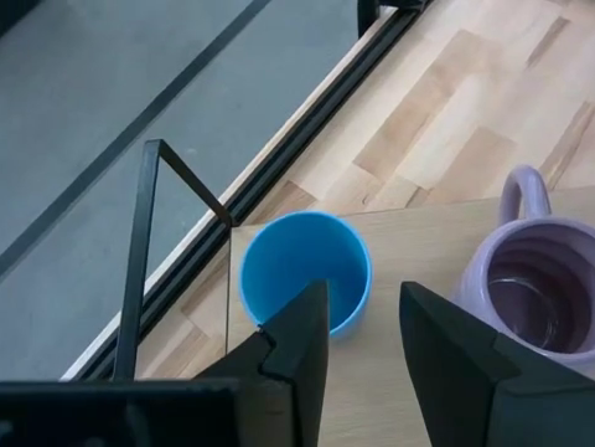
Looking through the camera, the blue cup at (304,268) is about 30.8 cm away.
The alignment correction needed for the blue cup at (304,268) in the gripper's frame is 2.9 cm left and 7.9 cm down.
